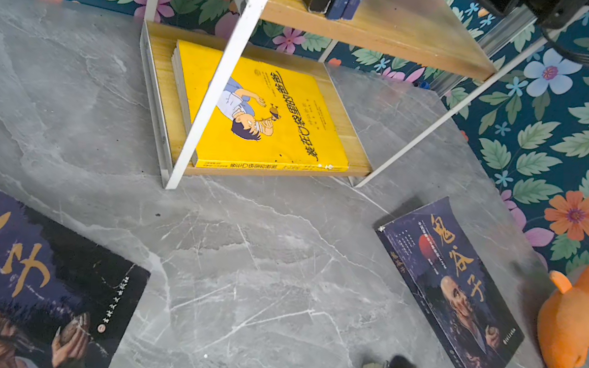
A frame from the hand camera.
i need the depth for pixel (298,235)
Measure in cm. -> 39.9 centimetres
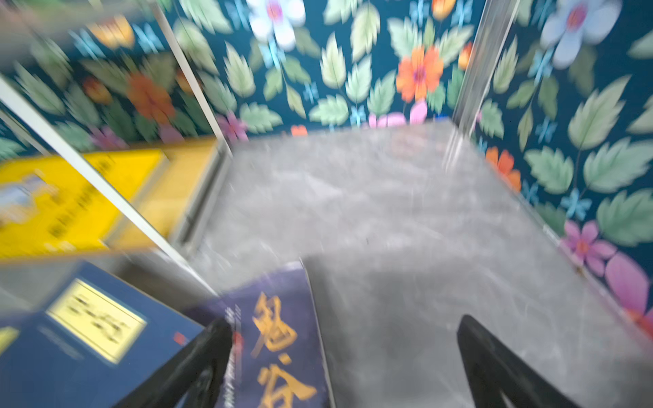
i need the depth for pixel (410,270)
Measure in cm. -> 24.3 centimetres
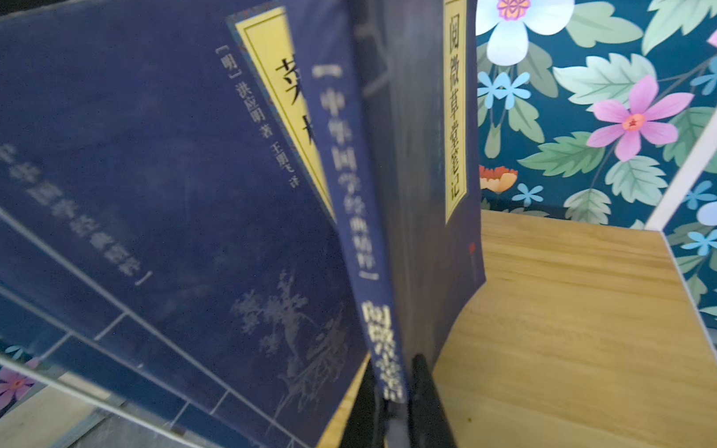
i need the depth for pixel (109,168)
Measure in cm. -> 9.2 centimetres
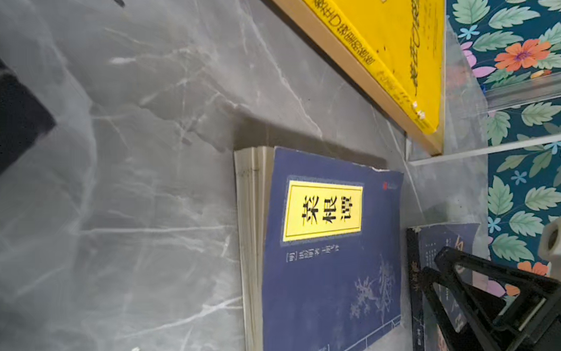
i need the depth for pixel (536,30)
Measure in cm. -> 60.3 centimetres
